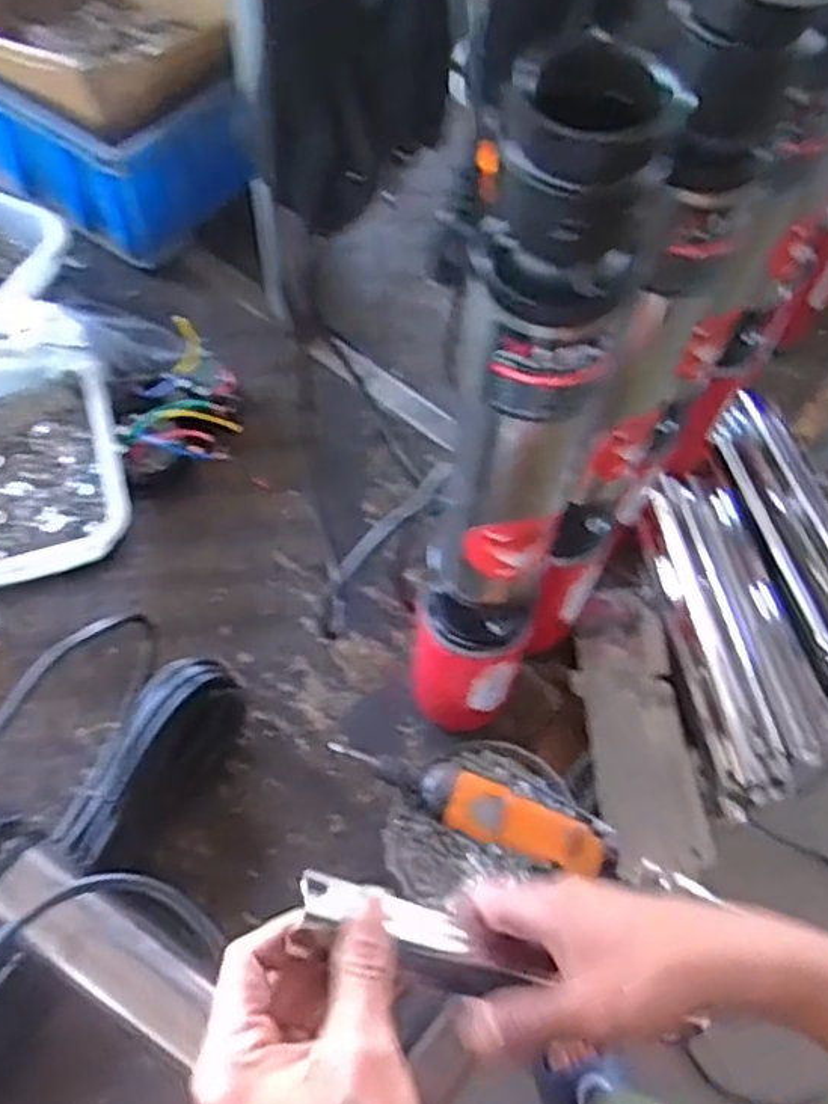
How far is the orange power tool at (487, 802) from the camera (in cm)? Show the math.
Opposite edges: (328, 747), (612, 863)
Physical size across the view ≈ 21.8 cm
Size in pixels = √((612 - 328)² + (863 - 747)²) = 307 px
Focal length ≈ 880 px
Depth = focal length × physical size / size in pixels = 880 × 21.8 / 307 = 62.5 cm
